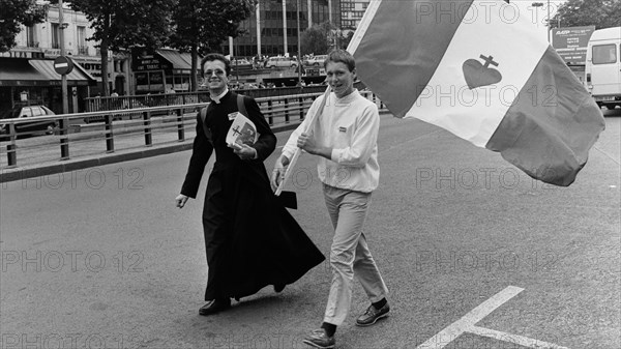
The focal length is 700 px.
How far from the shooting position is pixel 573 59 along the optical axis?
201ft

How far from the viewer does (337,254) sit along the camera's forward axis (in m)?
4.49

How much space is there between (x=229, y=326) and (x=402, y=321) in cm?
124

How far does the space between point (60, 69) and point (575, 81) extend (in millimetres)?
25820

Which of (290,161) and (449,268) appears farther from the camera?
(449,268)

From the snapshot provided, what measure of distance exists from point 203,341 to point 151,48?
3849cm

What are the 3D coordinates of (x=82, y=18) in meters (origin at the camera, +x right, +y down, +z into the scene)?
(-16.38, -11.22, 50.44)

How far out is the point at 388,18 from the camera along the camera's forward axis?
4.62m

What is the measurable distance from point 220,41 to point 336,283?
153ft

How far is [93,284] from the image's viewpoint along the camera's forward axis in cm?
618

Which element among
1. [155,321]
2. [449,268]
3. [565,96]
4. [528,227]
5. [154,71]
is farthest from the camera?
[154,71]

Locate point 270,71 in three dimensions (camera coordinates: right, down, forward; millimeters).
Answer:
(-4530, -11648, 79875)

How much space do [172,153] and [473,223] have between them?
38.3ft

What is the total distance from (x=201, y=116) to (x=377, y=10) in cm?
160

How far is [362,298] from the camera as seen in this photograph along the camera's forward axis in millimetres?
5613

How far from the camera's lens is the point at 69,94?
43625 mm

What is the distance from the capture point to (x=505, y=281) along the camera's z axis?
5.98 m

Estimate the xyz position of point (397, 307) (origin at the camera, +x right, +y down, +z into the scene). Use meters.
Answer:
(0.67, 1.01, 5.37)

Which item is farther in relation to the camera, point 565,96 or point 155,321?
point 155,321

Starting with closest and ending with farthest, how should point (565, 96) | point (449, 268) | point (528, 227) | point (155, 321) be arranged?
1. point (565, 96)
2. point (155, 321)
3. point (449, 268)
4. point (528, 227)

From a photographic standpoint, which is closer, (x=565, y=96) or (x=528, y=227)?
(x=565, y=96)

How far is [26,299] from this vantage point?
5773 mm

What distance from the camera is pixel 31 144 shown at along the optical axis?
1572cm
